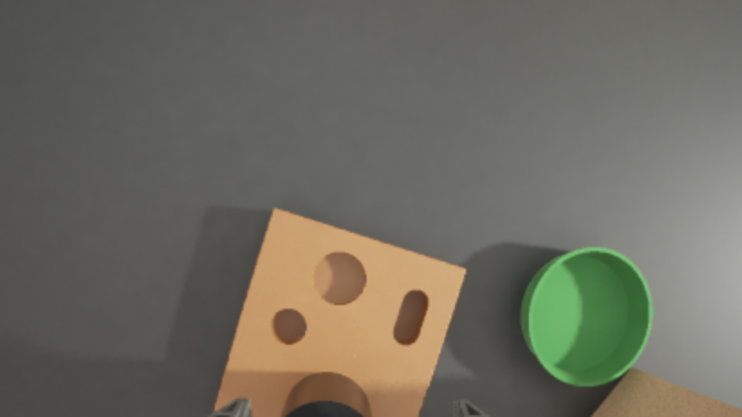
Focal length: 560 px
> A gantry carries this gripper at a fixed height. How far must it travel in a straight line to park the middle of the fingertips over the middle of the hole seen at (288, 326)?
0.034 meters.
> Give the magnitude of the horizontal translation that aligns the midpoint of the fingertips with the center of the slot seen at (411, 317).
0.038 meters.
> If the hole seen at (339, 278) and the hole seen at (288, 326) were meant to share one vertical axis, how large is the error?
0.031 meters.
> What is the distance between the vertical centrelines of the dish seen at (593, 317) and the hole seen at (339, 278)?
0.121 meters.
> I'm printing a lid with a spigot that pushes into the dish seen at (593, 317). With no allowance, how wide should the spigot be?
0.063 meters.
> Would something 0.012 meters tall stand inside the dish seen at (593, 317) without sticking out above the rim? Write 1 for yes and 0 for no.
1
